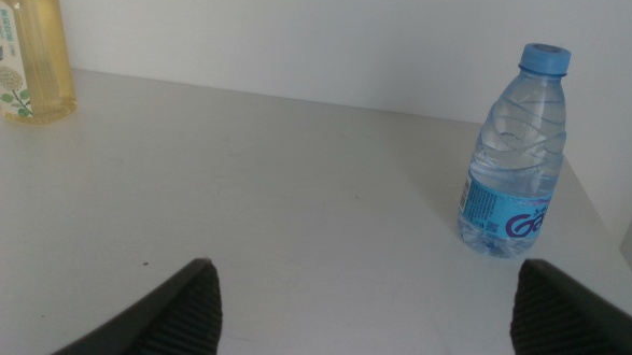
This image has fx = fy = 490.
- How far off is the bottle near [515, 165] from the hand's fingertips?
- 10.2 in.
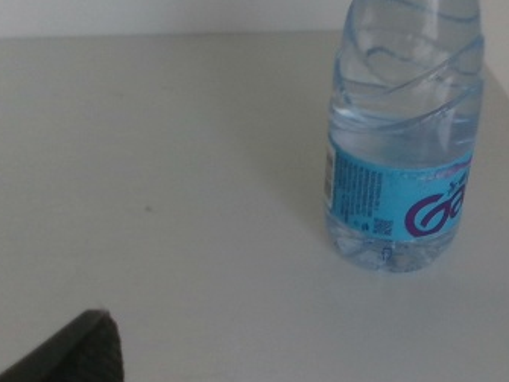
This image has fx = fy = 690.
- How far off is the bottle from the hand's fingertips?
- 6.5 in.
